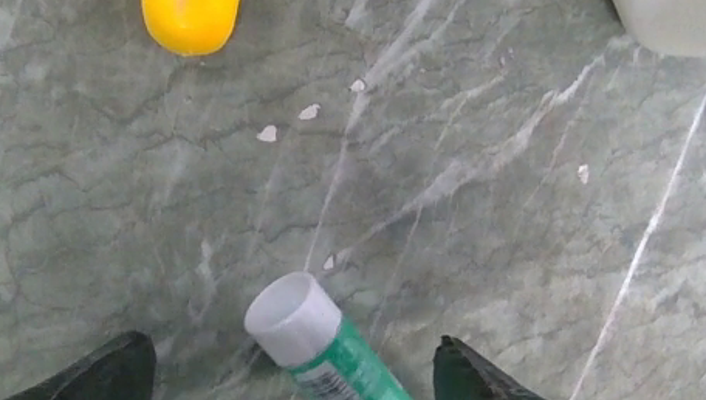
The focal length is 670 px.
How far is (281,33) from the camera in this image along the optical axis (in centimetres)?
15.0

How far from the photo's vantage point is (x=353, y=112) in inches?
6.32

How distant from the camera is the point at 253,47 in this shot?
0.484ft

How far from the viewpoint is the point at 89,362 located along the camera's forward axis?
0.117 metres

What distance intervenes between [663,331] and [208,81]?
0.168 meters

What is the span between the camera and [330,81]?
157mm

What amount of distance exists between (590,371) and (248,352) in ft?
0.375

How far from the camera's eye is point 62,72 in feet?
0.435

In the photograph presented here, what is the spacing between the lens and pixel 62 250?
138mm

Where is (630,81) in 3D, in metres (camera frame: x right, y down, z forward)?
(0.077, -0.032, 0.194)

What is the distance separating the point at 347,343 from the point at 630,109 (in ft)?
0.351

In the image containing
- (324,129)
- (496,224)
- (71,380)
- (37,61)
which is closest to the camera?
(71,380)

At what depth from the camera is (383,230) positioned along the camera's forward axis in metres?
0.170

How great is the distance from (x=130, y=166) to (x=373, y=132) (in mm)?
57

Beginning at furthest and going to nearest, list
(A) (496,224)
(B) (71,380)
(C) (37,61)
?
(A) (496,224) > (C) (37,61) > (B) (71,380)

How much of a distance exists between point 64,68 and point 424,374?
0.391 ft

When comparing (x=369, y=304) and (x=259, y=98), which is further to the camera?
(x=369, y=304)

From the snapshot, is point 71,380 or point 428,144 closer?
point 71,380

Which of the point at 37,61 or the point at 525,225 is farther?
the point at 525,225

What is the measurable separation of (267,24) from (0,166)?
63 mm

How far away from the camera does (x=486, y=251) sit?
0.607ft

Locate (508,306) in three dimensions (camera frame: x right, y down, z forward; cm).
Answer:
(4.4, 3.1, 19.2)

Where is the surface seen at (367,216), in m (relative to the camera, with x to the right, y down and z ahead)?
(0.003, 0.004, 0.167)
